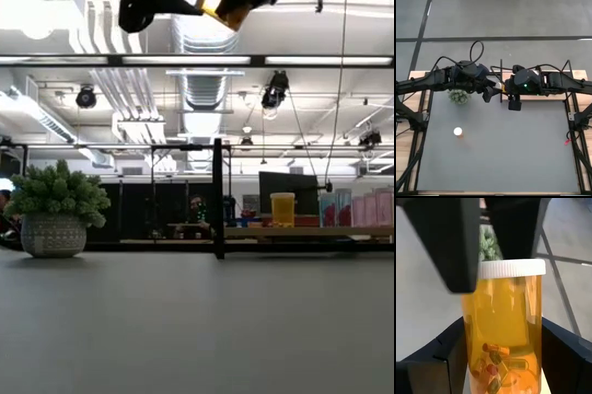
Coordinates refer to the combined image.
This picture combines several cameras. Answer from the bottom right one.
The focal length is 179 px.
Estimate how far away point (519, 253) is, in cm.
11.5
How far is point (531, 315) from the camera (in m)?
0.080
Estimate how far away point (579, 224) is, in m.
2.620
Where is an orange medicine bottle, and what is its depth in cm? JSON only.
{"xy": [504, 333], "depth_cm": 8.0}
